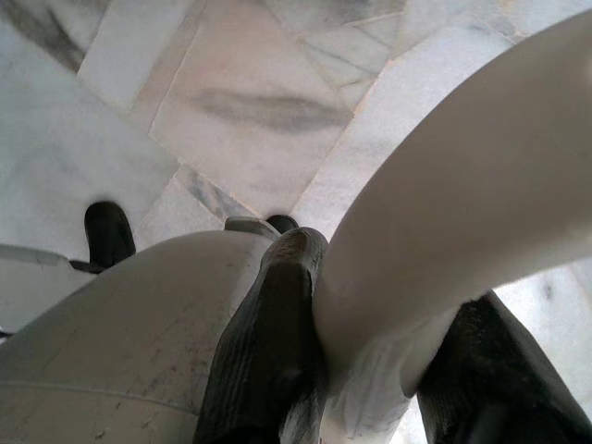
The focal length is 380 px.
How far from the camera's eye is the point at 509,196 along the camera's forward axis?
0.203 feet

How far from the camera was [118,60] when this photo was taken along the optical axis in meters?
0.626

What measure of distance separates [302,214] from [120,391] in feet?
1.814

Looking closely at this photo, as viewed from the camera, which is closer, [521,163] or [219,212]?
[521,163]

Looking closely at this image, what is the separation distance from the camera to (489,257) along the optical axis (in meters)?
0.064

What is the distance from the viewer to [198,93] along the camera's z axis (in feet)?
2.052

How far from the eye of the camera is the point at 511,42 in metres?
0.598

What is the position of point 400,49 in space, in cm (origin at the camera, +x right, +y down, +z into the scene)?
(17.0, -27.1, 60.4)

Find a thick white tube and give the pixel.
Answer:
(462,203)

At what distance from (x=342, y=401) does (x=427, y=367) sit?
0.058 ft

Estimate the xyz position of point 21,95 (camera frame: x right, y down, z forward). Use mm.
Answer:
(-470, -209, 644)

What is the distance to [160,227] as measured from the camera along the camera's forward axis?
0.656 metres

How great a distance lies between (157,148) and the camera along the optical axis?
638mm

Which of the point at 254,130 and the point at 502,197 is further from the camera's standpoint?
the point at 254,130

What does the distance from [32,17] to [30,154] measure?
0.745 feet

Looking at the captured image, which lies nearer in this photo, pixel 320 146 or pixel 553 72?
pixel 553 72

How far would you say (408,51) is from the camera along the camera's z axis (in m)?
0.604

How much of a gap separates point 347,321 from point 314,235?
0.134ft
